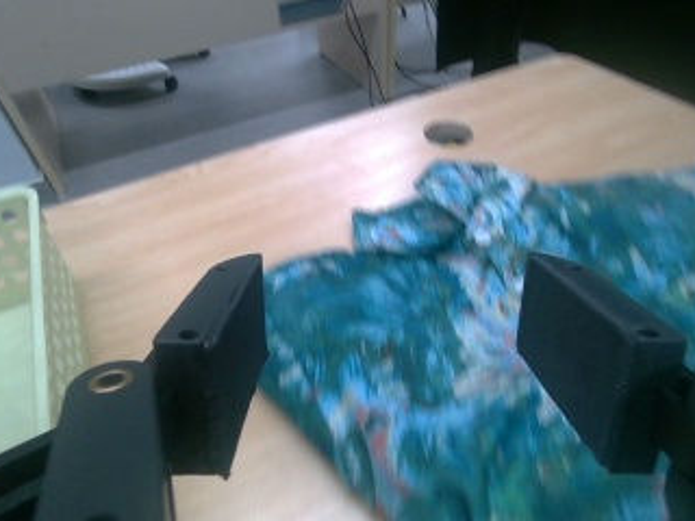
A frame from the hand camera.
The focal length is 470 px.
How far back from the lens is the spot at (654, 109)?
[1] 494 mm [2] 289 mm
[1] 494 mm

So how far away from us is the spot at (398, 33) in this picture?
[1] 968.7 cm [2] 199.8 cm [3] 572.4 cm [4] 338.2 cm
[2] 199.8 cm

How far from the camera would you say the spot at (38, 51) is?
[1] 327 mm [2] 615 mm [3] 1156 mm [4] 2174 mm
[3] 1156 mm

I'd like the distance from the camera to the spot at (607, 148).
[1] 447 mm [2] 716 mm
[1] 447 mm

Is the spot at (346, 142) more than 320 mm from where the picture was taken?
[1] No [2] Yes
[2] Yes

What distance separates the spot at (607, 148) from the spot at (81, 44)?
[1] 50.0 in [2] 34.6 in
[1] 50.0 in

